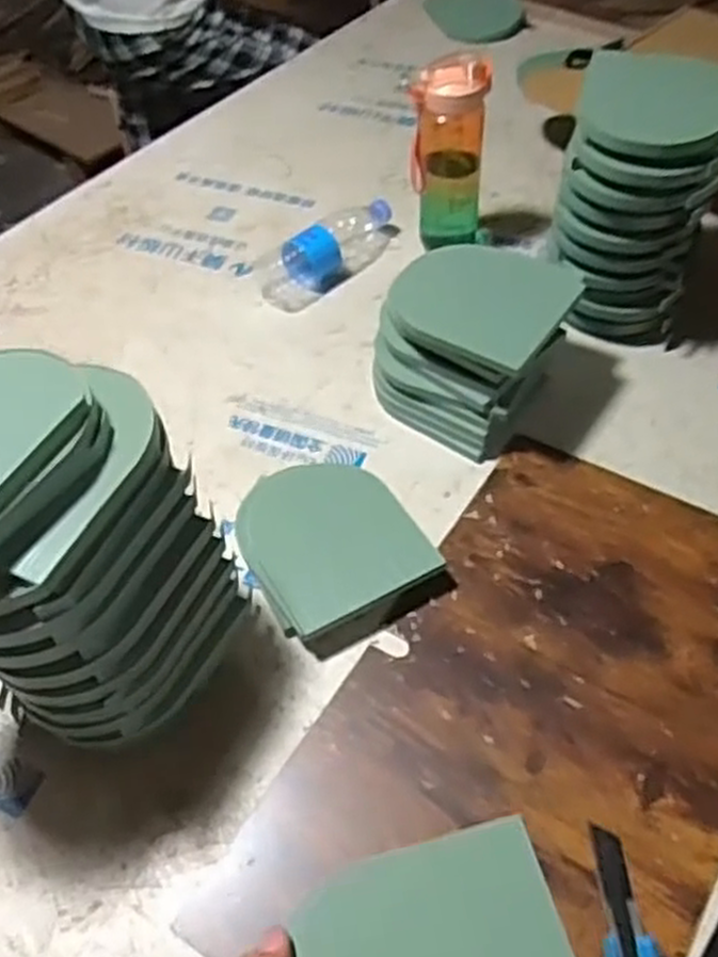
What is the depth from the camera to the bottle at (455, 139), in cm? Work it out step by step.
Opposite edges: (451, 53), (450, 245)
True size across the line of sight ~ 23.4 cm
Size in the image = sqrt((451 - 450)**2 + (245 - 53)**2) = 192 px
Focal length ~ 860 px
Depth = focal length * true size / size in the image = 860 * 23.4 / 192 = 104.8 cm
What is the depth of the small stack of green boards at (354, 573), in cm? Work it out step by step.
Opposite edges: (286, 468), (379, 629)
True size across the line of sight ~ 18.0 cm
Size in the image = sqrt((379 - 286)**2 + (629 - 468)**2) = 186 px
Depth = focal length * true size / size in the image = 860 * 18.0 / 186 = 83.2 cm
